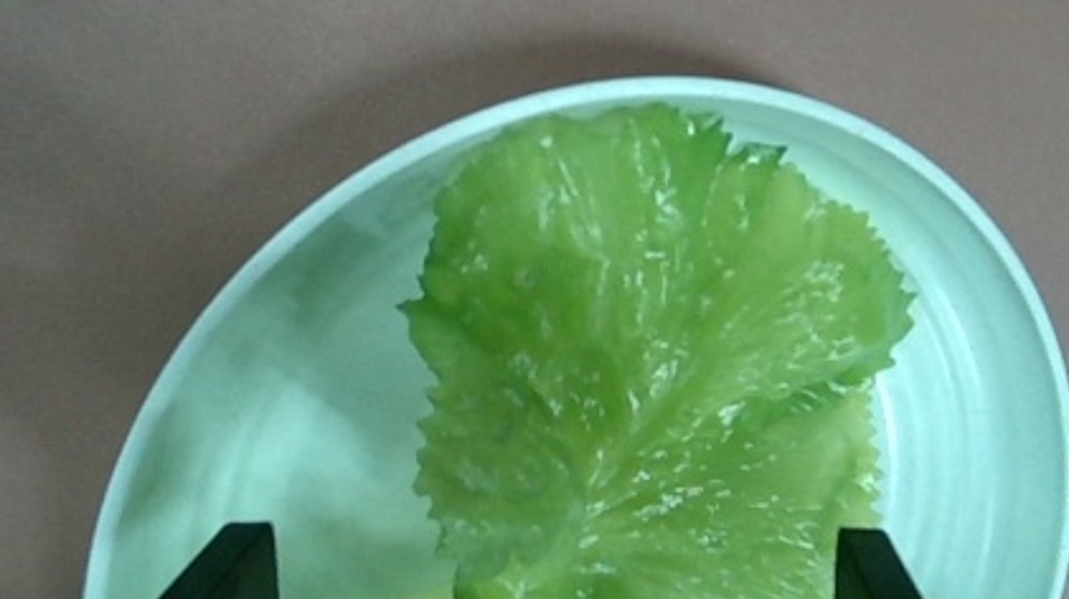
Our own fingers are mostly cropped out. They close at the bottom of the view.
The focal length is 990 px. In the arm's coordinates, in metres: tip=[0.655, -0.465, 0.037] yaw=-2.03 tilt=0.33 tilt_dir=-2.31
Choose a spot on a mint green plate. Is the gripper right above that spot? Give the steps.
Mint green plate: pixel (280, 417)
Where the gripper would land: (555, 585)
Offset right in the image ≈ -0.042 m
Offset up in the image ≈ 0.025 m
Image right, in the arm's axes = (cos(yaw), sin(yaw)) = (cos(-2.03), sin(-2.03)) = (-0.443, -0.896)
Image up, in the arm's axes = (-sin(yaw), cos(yaw)) = (0.896, -0.443)
Move = offset right · image right + offset up · image up = -0.042 · (-0.443, -0.896) + 0.025 · (0.896, -0.443) = (0.041, 0.027) m
Goal = tip + move = (0.655, -0.465) + (0.041, 0.027) = (0.696, -0.438) m
Distance to move = √(0.041² + 0.027²) = 0.049 m
Lined up (within 0.02 m)? 0.049 ≥ 0.02, so no
